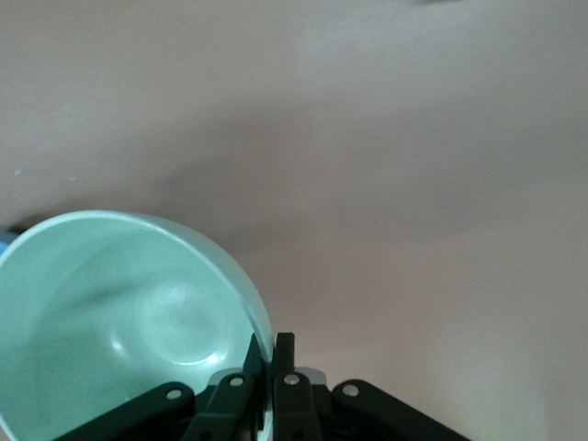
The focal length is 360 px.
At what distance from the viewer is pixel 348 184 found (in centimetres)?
36.3

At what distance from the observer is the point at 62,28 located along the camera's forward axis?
319mm

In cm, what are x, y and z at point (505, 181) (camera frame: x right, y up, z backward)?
(21.0, 4.1, -35.3)

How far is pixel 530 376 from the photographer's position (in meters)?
0.451

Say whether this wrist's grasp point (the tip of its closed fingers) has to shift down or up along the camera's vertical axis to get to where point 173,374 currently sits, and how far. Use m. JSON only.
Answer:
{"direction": "down", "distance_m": 0.023}

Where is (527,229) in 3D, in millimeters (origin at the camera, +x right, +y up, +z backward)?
(245, -8, -372)

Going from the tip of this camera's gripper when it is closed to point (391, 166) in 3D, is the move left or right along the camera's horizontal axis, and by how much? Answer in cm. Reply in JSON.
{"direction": "right", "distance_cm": 10.6}

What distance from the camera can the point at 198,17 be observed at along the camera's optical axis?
311 millimetres

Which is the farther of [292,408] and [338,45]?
[338,45]

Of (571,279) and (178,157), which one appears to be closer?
(178,157)

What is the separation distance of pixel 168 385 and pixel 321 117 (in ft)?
0.920

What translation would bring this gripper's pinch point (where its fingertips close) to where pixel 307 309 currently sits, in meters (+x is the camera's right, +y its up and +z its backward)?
(0.024, -0.044, -0.261)

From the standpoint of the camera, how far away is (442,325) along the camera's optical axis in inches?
16.76

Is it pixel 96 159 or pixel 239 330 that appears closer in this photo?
pixel 239 330

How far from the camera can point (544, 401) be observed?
1.531 ft

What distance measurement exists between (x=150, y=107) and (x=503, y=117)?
1.103 feet

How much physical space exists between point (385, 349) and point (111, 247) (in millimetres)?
368

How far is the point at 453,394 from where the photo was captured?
469mm

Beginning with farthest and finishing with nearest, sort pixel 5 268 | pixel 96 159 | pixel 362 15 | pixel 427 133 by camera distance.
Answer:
pixel 96 159, pixel 427 133, pixel 362 15, pixel 5 268

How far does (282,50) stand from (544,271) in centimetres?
36.4

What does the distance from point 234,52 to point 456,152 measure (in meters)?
0.229

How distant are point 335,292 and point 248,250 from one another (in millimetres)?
113

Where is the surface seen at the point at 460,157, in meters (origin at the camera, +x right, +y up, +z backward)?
(0.161, 0.063, -0.346)

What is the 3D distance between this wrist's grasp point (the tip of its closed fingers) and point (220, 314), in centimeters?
4.0

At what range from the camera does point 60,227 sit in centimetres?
14.2

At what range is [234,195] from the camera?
37.3 centimetres

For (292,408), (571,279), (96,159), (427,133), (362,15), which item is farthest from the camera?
(571,279)
